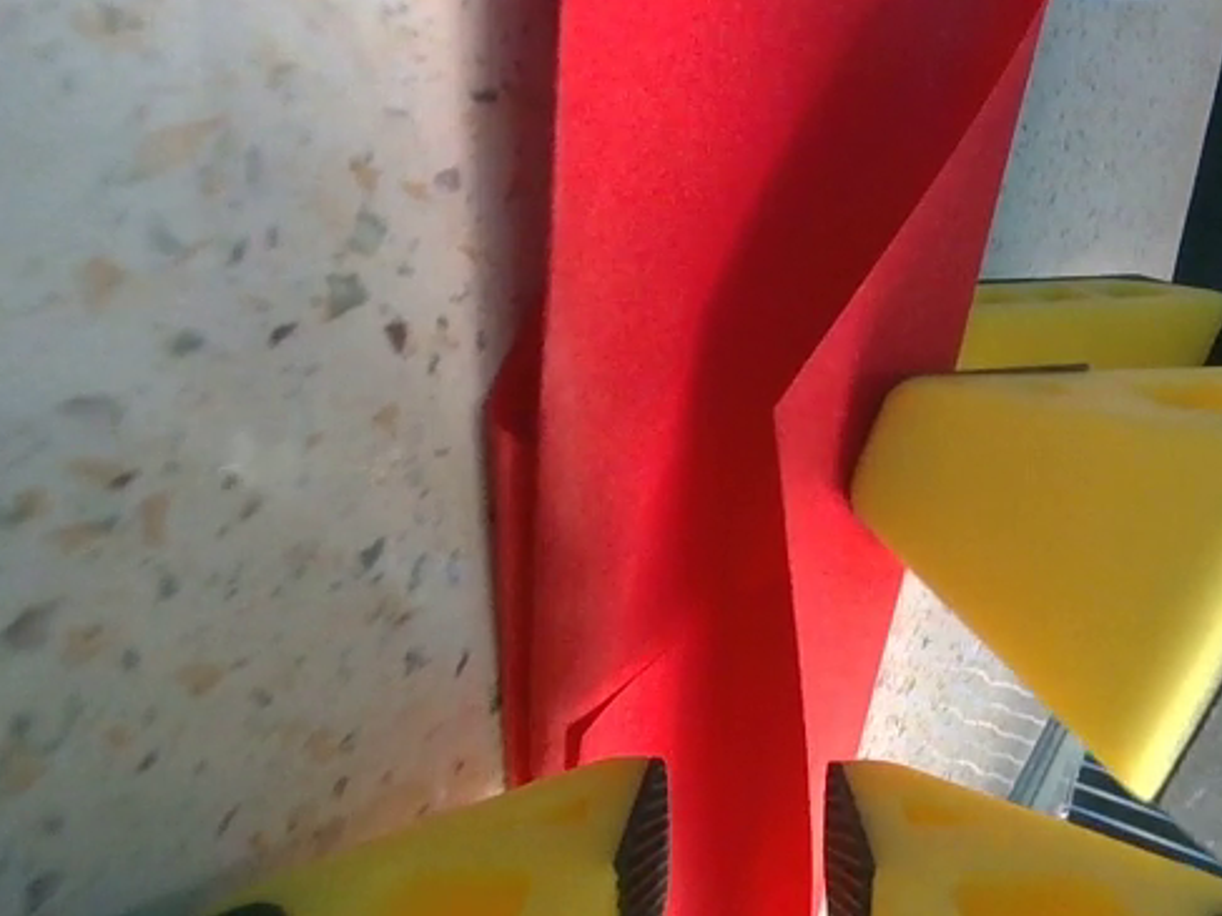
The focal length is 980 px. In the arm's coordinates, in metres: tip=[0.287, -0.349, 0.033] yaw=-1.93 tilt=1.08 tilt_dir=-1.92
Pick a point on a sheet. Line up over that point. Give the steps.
Sheet: pixel (711, 350)
Where the gripper would land: (599, 744)
Offset right in the image ≈ 0.018 m
Offset up in the image ≈ 0.039 m
Image right, in the arm's axes = (cos(yaw), sin(yaw)) = (cos(-1.93), sin(-1.93)) = (-0.352, -0.936)
Image up, in the arm's axes = (-sin(yaw), cos(yaw)) = (0.936, -0.352)
Move = offset right * image right + offset up * image up = 0.018 * (-0.352, -0.936) + 0.039 * (0.936, -0.352) = (0.030, -0.031) m
New position = tip + move = (0.287, -0.349) + (0.030, -0.031) = (0.317, -0.380) m
Length of the move = sqrt(0.030^2 + (-0.031)^2) = 0.043 m
Lined up to begin with (within 0.02 m)? 0.043 >= 0.02, so no
